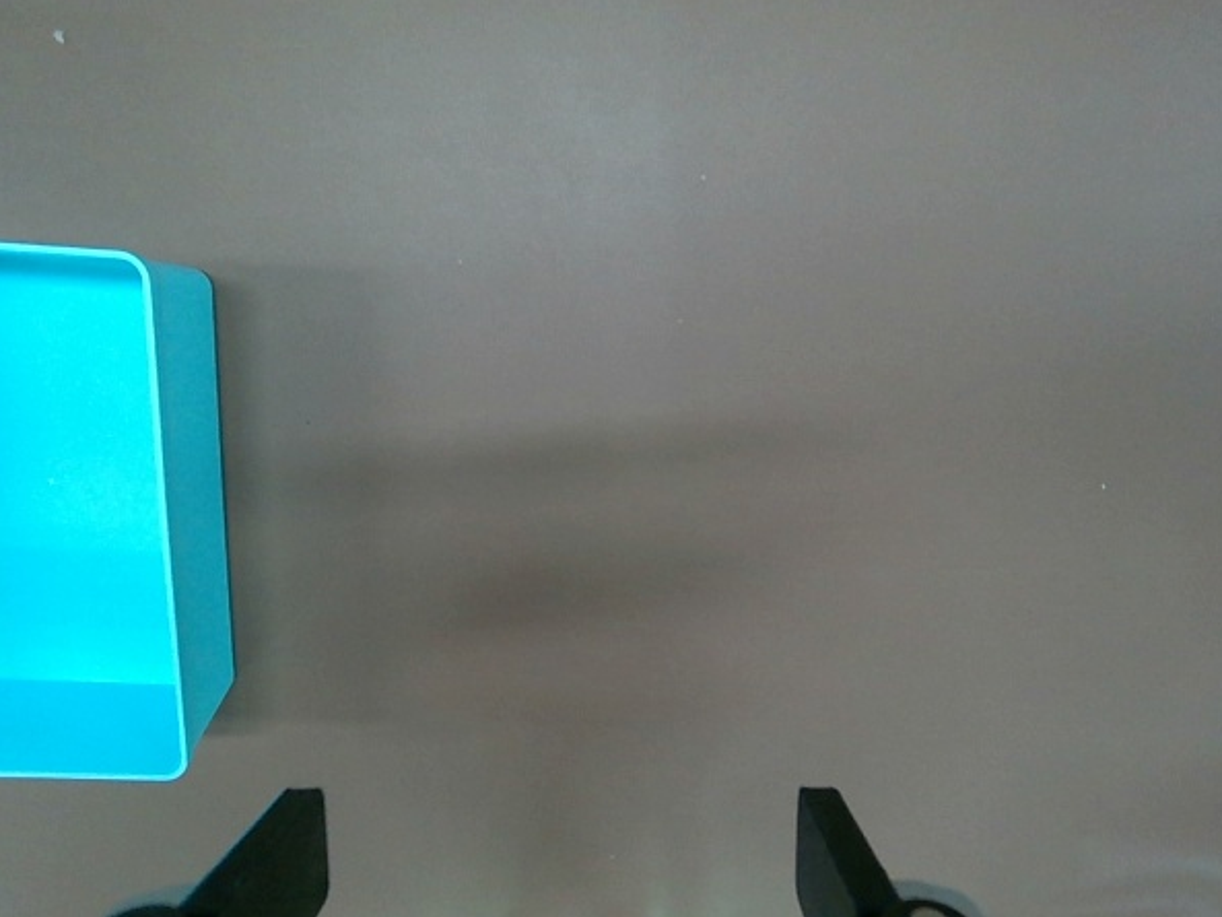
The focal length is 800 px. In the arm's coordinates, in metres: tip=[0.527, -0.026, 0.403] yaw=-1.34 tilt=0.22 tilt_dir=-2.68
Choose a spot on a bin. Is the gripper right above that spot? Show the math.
Bin: pixel (198, 514)
Spot straight below the gripper: (568, 414)
Error right in the image ≈ -0.231 m
Error up in the image ≈ -0.045 m
Image right, in the arm's axes = (cos(yaw), sin(yaw)) = (cos(-1.34), sin(-1.34)) = (0.229, -0.973)
Image up, in the arm's axes = (-sin(yaw), cos(yaw)) = (0.973, 0.229)
Move = error right × image right + error up × image up = -0.231 × (0.229, -0.973) + (-0.045) × (0.973, 0.229) = (-0.097, 0.214) m
Goal = tip + move = (0.527, -0.026) + (-0.097, 0.214) = (0.430, 0.188) m
Distance to move = √((-0.097)² + 0.214²) = 0.235 m
Lined up (within 0.02 m)? 0.235 ≥ 0.02, so no
